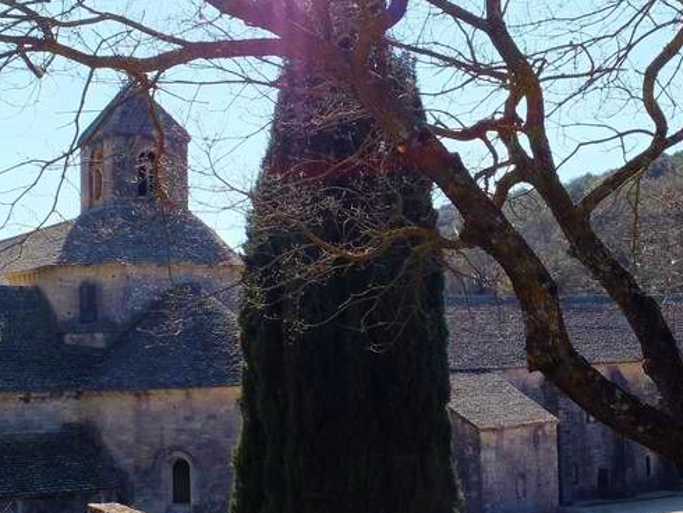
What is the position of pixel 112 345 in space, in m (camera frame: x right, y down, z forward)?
(-5.51, 2.13, 27.56)

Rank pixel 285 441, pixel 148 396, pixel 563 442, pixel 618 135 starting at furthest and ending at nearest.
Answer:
pixel 563 442 → pixel 148 396 → pixel 285 441 → pixel 618 135

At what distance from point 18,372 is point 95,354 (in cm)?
197

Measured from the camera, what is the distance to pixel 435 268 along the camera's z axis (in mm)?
13379

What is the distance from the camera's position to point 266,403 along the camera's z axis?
18.4 m

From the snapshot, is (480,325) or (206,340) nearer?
(206,340)

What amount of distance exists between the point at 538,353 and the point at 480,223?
3.16ft

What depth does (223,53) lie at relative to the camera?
7.26 m

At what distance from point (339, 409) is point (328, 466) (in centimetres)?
92

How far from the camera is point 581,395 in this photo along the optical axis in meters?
7.42

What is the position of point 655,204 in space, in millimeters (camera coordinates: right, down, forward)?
(3055, -508, 10730)

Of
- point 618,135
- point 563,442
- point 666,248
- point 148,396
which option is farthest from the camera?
point 563,442

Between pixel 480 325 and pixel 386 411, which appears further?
pixel 480 325

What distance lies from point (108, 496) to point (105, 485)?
28cm

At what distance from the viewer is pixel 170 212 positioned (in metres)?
8.85

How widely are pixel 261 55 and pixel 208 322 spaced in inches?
766

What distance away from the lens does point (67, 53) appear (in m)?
6.97

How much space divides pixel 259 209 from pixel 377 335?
33.2 feet

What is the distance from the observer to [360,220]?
8976 mm

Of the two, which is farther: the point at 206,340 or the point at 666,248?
the point at 206,340

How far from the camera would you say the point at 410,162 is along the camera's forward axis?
7366 millimetres

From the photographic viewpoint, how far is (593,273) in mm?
7739

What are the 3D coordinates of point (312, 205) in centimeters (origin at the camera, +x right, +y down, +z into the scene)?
(-21, -39, 865)
